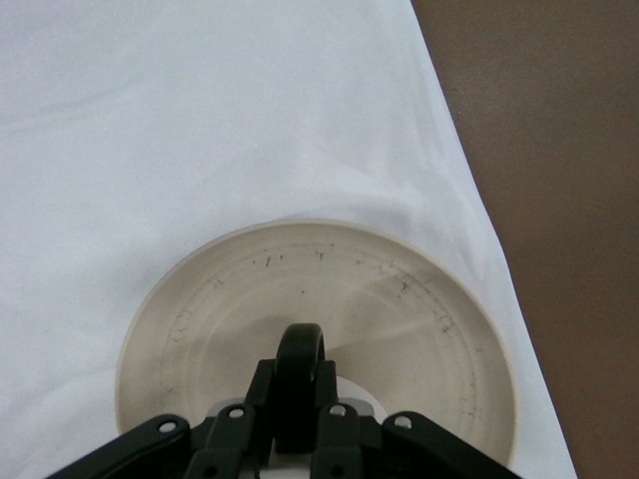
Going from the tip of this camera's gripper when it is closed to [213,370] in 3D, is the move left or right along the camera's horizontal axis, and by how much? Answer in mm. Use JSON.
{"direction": "left", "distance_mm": 57}

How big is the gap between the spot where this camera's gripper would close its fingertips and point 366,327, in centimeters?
7.5

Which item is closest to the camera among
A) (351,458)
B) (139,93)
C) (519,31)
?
(351,458)

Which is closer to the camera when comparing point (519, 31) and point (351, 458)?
point (351, 458)

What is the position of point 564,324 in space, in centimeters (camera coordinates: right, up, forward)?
(14.2, -4.9, 22.4)

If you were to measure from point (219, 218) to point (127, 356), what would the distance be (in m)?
0.104

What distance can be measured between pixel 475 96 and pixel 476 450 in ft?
0.593

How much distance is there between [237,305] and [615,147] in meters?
0.231

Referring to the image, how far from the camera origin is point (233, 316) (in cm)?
23.5

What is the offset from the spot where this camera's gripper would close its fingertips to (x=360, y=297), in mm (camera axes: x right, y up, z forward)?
(34, 27, 62)

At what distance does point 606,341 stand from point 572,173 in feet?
0.331

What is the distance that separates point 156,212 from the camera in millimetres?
235

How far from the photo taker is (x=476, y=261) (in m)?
0.222

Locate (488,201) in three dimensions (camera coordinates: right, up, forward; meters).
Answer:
(0.095, 0.023, 0.218)

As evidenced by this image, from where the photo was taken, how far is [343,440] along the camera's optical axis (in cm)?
10.1

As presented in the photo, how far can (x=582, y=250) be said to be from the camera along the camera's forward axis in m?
0.218

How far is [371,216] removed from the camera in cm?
22.3

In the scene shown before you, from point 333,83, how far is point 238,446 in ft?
0.609

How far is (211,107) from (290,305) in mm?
125

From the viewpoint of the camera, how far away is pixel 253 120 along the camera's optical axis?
222 millimetres

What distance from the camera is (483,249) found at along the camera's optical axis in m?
0.221

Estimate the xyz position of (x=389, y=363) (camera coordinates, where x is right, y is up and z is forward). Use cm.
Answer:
(4.0, -7.3, 23.0)

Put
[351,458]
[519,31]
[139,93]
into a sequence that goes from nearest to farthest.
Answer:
[351,458] < [519,31] < [139,93]

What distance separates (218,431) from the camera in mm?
108

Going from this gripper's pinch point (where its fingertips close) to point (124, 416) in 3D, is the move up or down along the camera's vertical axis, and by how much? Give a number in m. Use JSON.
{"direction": "down", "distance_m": 0.051}

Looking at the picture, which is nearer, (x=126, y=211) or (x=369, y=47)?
(x=369, y=47)
